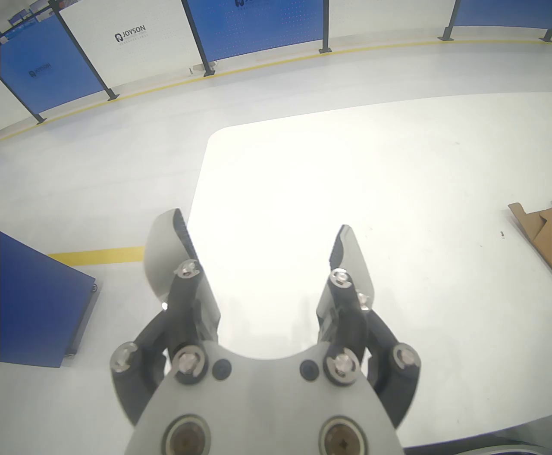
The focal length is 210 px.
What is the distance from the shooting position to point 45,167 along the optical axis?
81.42 inches

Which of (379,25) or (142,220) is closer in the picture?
(142,220)

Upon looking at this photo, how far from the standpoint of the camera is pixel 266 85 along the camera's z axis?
7.249 ft

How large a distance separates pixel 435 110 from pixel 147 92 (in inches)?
134.45

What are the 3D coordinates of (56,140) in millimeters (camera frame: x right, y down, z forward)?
(-2663, -1093, 2405)

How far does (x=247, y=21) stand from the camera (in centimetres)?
220.8

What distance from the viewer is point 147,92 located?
8.865ft

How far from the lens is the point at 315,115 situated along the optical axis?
504 mm

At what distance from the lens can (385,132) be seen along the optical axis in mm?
430

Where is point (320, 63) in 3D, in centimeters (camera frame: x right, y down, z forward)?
(60.8, -190.2, 231.1)

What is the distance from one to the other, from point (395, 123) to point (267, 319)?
0.480m

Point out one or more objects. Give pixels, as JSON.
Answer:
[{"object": "carton", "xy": [534, 229]}]

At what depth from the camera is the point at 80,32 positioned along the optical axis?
2133 millimetres

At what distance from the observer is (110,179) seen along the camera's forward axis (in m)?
1.714

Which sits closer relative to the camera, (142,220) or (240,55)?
(142,220)

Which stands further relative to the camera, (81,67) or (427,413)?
(81,67)

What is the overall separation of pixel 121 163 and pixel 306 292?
217.9cm

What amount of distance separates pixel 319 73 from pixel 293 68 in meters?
0.371
